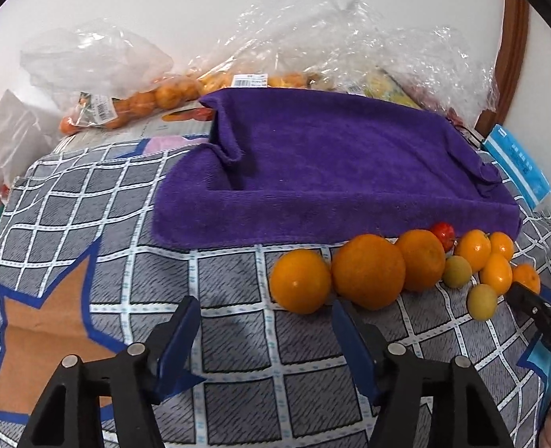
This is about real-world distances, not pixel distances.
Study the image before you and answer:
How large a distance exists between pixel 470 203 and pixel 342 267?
0.468 feet

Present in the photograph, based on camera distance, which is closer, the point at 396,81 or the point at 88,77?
the point at 88,77

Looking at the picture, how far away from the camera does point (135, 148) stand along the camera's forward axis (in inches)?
9.04

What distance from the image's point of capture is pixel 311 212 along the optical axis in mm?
147

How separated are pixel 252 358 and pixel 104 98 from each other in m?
0.331

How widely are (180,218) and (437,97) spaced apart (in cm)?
41.3

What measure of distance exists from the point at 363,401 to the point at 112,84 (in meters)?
0.354

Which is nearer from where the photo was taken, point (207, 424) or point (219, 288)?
point (207, 424)

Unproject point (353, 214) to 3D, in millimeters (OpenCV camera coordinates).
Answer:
(50, -7, 151)

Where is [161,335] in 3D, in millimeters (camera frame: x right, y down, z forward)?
(-41, 40, 75)

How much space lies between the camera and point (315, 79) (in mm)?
320

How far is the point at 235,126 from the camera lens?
249 mm

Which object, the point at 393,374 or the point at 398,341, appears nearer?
the point at 393,374

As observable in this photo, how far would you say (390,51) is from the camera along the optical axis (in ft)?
0.932

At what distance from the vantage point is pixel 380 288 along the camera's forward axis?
0.115 metres

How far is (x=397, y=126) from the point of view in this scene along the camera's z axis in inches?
11.79

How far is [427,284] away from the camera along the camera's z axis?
0.131 m

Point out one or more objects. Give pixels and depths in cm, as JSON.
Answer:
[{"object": "purple towel", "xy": [330, 168], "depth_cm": 21.7}, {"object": "cloth", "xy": [230, 379], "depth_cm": 10.1}, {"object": "big orange", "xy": [368, 272], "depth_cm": 11.5}]
